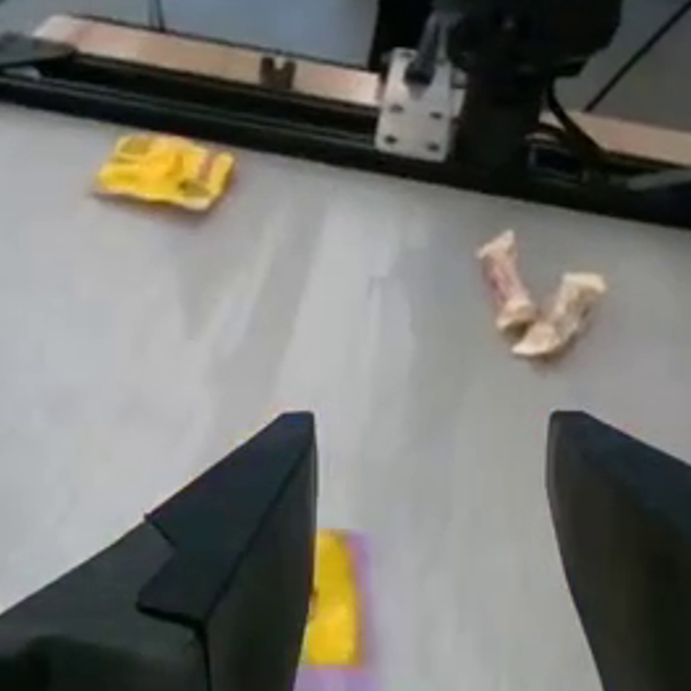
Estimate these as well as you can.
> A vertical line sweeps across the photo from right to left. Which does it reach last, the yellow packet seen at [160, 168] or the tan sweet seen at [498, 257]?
the yellow packet
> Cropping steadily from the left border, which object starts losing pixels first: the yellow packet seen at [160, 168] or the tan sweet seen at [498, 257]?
the yellow packet
